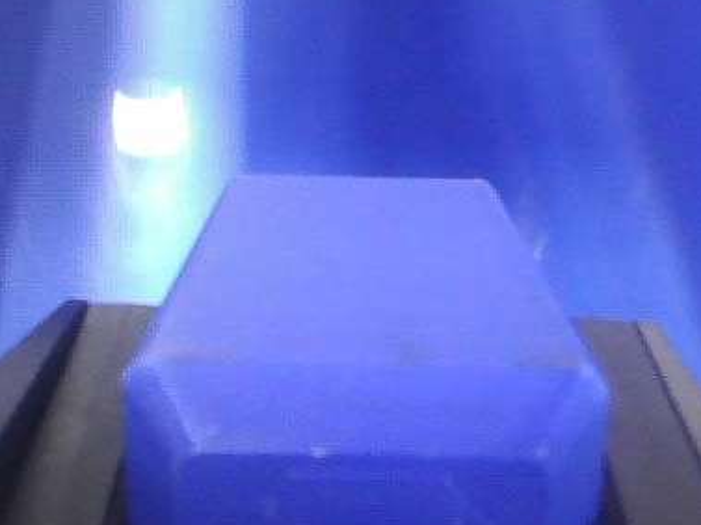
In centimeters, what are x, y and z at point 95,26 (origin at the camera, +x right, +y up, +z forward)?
(-13.0, 12.0, 45.8)

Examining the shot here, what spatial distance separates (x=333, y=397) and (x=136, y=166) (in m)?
0.36

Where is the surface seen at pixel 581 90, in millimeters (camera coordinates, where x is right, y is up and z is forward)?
(116, 87, 458)

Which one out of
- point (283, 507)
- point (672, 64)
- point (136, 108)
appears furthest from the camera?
point (136, 108)

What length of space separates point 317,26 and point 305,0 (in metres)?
0.02

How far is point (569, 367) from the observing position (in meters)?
0.08

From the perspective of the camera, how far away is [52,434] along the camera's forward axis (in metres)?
0.09

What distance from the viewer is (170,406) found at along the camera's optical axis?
0.08m

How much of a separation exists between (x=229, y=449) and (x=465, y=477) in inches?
0.73

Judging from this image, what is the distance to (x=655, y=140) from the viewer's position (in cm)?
42.2

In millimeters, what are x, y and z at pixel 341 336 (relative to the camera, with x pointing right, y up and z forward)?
(-1, -7, 86)

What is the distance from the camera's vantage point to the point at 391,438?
7.4 centimetres

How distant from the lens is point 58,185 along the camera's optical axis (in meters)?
0.41

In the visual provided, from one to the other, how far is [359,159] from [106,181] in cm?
11.7

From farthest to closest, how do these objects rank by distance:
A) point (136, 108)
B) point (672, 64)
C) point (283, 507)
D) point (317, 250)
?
point (136, 108), point (672, 64), point (317, 250), point (283, 507)

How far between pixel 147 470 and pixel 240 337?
1.4cm

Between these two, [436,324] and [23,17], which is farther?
[23,17]

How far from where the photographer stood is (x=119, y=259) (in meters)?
0.39

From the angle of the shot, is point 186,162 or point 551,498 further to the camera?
point 186,162

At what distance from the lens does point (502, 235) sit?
0.370 ft

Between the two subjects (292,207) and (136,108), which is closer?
(292,207)

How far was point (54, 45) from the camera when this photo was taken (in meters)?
0.45

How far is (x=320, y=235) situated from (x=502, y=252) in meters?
0.02
